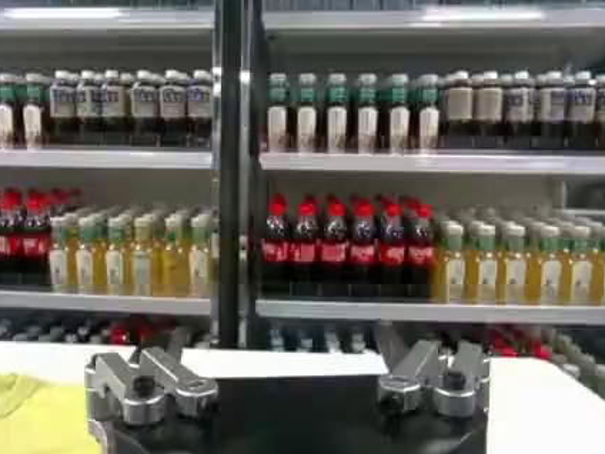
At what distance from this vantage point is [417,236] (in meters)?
1.168

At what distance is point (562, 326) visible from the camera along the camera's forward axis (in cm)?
136.0

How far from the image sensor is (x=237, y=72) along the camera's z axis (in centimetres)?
104.0

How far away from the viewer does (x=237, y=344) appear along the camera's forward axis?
1.087 meters

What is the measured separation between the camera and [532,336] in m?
1.299

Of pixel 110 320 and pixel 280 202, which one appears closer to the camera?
pixel 280 202

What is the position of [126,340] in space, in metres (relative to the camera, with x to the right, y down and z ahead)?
(-0.462, 0.297, 1.201)

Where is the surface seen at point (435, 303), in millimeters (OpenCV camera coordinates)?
(324, 187, 1175)

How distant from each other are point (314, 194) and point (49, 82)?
78.9cm

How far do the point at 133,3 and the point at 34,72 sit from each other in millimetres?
496

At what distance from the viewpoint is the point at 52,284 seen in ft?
3.847

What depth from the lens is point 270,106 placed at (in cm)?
117.0

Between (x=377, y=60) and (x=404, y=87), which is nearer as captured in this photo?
(x=404, y=87)

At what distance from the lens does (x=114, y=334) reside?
1.200 metres

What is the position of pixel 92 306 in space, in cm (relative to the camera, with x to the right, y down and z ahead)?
(-52.9, 19.9, 114.8)

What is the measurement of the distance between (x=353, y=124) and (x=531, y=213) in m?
0.609

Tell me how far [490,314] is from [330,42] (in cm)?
81.3

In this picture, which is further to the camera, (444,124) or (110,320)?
(110,320)

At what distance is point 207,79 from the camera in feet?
3.928

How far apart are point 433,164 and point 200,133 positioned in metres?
0.578

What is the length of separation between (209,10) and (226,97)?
0.940 ft
